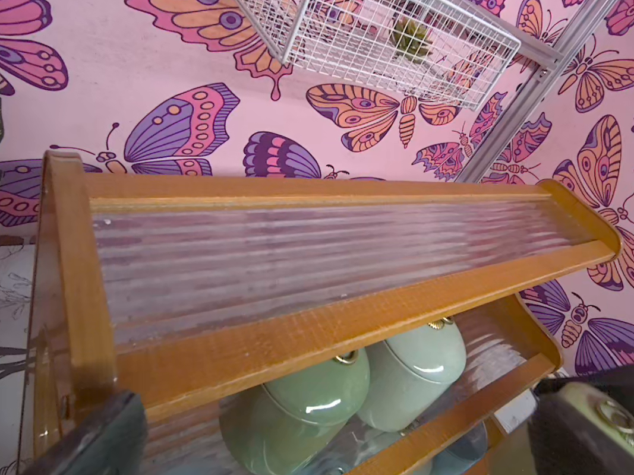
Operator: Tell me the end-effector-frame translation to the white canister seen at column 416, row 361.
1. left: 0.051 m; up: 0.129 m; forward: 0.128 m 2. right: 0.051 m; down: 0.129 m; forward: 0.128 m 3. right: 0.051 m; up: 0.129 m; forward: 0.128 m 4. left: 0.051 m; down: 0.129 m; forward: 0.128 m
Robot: 2.
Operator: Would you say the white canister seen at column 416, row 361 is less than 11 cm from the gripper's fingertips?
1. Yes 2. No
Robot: 2.
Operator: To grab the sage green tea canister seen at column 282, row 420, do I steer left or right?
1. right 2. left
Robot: 2.
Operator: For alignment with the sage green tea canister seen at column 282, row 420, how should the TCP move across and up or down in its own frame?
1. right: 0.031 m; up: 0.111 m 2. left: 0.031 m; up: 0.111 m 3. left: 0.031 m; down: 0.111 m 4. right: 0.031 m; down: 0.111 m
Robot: 3.
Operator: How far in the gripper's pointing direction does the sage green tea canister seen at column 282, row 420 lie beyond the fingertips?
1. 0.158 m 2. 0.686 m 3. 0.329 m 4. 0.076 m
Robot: 4.
